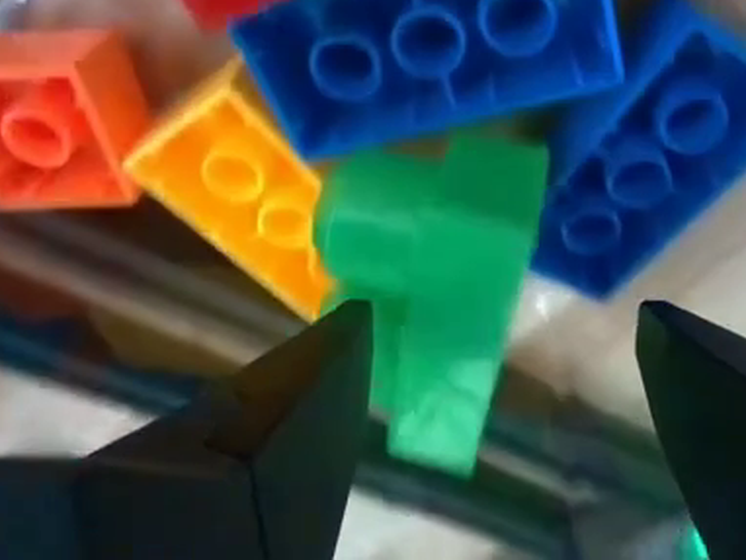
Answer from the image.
In the wrist camera image, the vertical offset of the blue brick at (455, 36) from the gripper's pointing line is 4.7 cm up.
For the jaws to reach the green block at (426, 221), they need to travel 1.4 cm to the left, 1.9 cm up and 0.1 cm forward.
The side of the gripper that the orange brick at (30, 94) is on is the left.
The orange brick at (30, 94) lies ahead of the gripper tips, along the gripper axis, by 2.7 cm.
